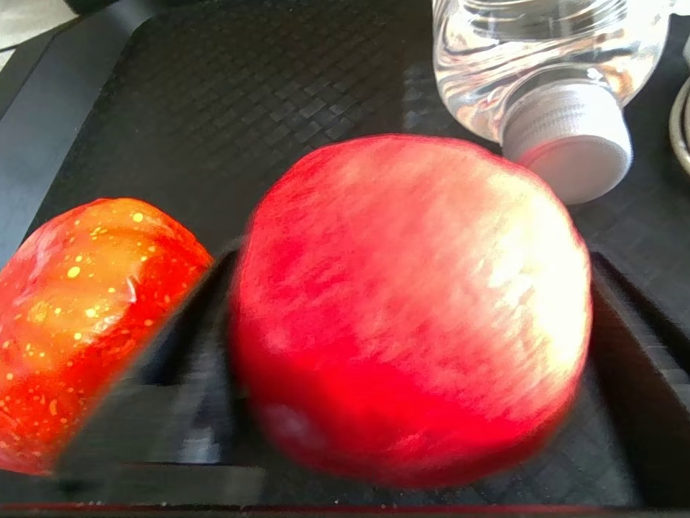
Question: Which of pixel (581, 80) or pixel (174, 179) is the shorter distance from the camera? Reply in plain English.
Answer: Pixel (581, 80) is closer.

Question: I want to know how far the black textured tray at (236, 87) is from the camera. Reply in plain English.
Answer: Roughly 25.6cm.

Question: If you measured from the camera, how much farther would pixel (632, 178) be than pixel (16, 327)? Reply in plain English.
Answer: About 5.2cm.

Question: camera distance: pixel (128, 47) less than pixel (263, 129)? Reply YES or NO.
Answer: NO.

